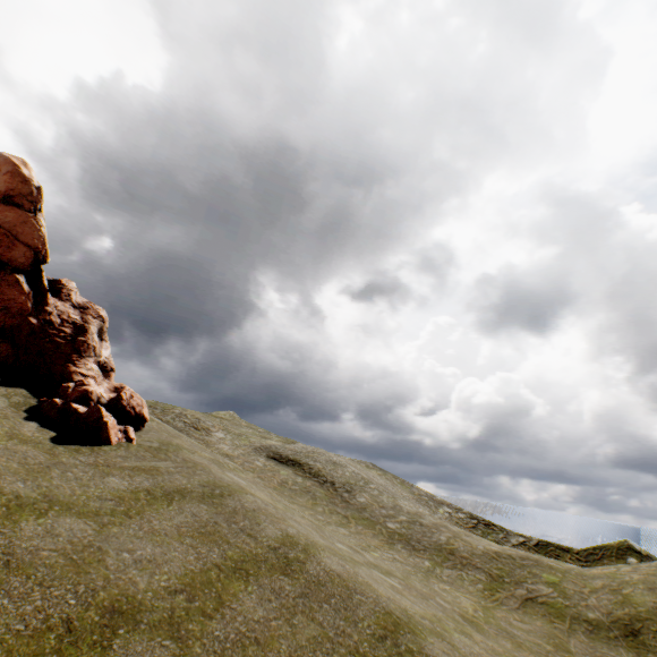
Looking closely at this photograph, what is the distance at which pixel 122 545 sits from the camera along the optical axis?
727 cm

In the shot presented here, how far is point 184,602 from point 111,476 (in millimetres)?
4509

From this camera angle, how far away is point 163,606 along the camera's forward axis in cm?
627

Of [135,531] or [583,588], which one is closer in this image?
[135,531]

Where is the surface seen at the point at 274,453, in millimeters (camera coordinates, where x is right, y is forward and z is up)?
(-5390, 35673, -12569)

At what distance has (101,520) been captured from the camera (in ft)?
25.4

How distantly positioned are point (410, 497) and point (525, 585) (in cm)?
2329

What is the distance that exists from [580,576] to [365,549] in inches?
546

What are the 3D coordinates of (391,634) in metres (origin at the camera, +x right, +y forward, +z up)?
(1.32, 7.56, -6.51)

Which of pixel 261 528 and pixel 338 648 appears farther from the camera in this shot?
pixel 261 528

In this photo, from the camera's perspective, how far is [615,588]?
1994 cm

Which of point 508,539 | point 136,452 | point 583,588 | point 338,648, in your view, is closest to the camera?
point 338,648

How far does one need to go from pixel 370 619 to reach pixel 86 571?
5.81 meters

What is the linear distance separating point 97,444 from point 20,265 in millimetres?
8016

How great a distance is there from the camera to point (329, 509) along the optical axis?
2590 centimetres

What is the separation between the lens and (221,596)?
7.00 meters

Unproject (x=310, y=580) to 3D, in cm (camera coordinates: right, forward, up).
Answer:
(-42, 837, -594)

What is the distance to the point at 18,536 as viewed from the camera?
6.32 m

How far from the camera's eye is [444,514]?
43807 millimetres

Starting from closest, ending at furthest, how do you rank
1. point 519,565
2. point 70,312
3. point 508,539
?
point 70,312, point 519,565, point 508,539

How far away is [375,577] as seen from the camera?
11684 millimetres

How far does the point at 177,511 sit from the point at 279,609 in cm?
372

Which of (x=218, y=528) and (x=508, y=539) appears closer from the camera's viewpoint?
(x=218, y=528)
